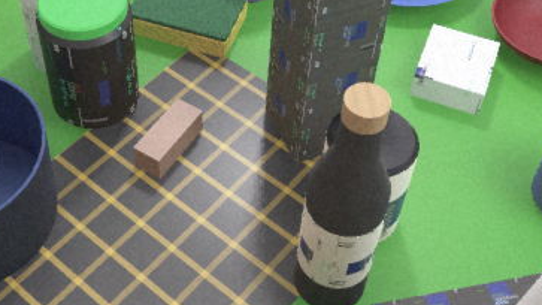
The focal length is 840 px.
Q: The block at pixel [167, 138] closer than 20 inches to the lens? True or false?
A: False.
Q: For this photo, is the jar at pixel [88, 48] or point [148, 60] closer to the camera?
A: jar at pixel [88, 48]
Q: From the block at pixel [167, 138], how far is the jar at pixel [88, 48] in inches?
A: 4.5
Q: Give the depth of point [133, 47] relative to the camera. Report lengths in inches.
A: 30.3
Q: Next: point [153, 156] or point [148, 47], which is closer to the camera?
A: point [153, 156]
